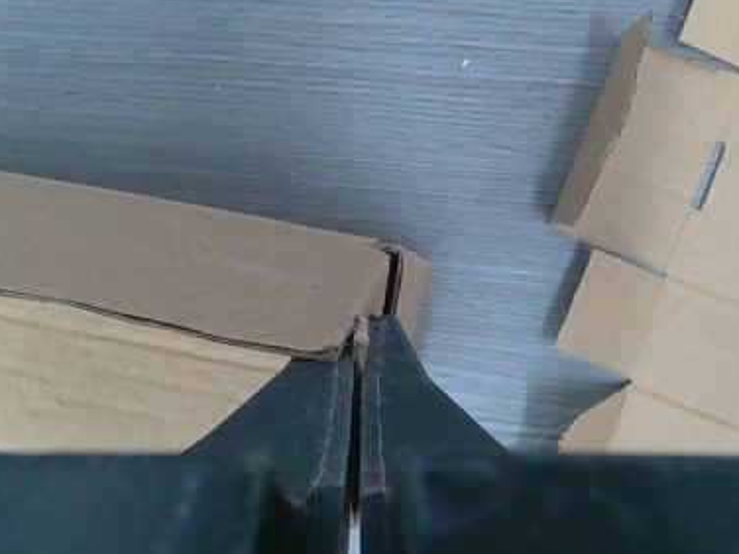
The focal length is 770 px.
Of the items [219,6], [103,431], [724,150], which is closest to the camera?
[103,431]

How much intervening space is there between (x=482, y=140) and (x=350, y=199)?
64 millimetres

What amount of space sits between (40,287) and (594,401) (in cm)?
24.8

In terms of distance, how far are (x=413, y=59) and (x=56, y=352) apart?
0.226 meters

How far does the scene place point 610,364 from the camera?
1.082ft

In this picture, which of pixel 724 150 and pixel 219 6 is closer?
pixel 724 150

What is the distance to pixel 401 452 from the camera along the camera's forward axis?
82 mm

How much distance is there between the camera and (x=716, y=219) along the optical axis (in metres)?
0.324

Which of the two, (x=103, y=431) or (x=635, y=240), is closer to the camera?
(x=103, y=431)

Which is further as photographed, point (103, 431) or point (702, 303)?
point (702, 303)

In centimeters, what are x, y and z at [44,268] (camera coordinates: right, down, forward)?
(-7.0, -0.2, 16.4)

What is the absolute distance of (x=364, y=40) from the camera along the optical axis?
1.117 ft

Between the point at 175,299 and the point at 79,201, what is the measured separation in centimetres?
4.0

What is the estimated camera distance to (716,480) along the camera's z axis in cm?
3.5

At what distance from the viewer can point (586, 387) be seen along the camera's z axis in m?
0.337

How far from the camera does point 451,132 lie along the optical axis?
33.8 centimetres

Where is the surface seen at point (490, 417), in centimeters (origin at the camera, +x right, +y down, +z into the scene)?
(5.3, 6.2, 34.4)

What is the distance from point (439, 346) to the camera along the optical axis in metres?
0.344

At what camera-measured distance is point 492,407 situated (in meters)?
0.343

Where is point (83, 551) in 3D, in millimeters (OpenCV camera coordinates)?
(-12, 11, 33)

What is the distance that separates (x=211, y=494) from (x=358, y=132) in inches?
12.48

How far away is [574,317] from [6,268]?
22.7 centimetres

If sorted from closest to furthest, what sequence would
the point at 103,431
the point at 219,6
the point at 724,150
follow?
1. the point at 103,431
2. the point at 724,150
3. the point at 219,6
